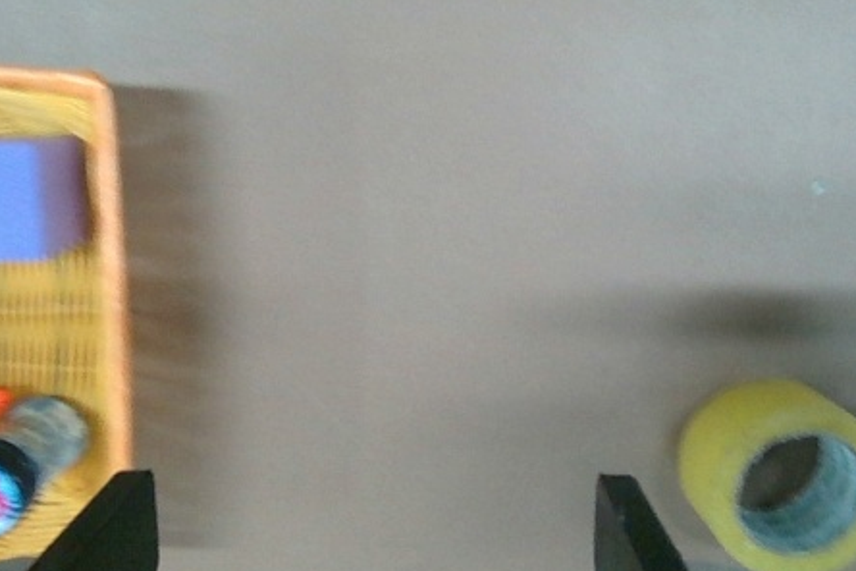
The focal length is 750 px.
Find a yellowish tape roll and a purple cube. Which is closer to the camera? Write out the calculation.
Yellowish tape roll: at (808, 535), depth ≈ 43.2 cm
Purple cube: at (2, 199), depth ≈ 37.4 cm
Comparison: 37.4 < 43.2
Closer to the camera: purple cube
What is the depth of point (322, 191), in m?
0.446
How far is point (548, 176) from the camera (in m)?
0.449
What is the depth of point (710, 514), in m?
0.416
